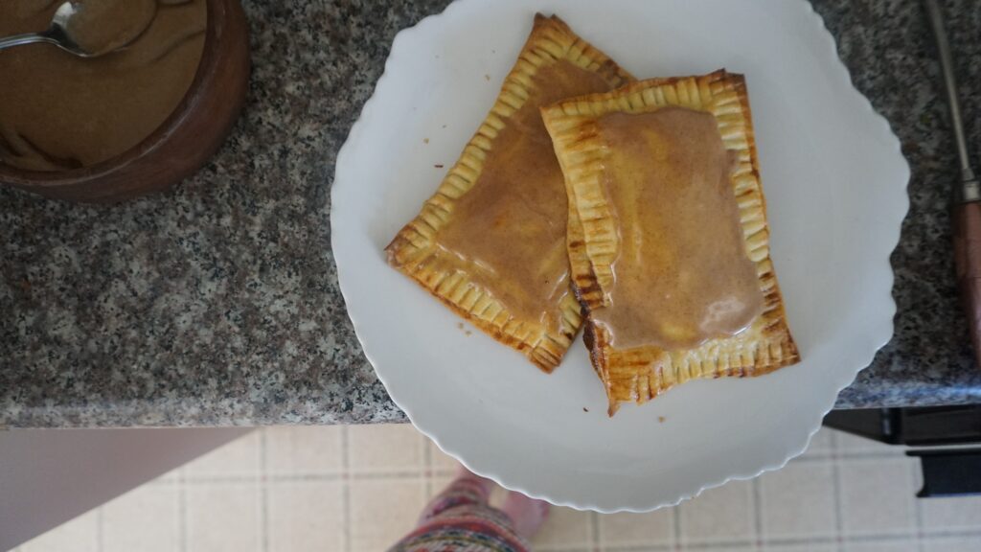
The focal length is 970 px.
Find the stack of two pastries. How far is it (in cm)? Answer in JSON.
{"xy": [607, 222], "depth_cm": 41.5}
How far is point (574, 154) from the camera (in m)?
0.417
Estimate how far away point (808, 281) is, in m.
0.436
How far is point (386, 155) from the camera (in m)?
0.435
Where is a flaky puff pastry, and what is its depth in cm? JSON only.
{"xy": [509, 206], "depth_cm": 42.4}
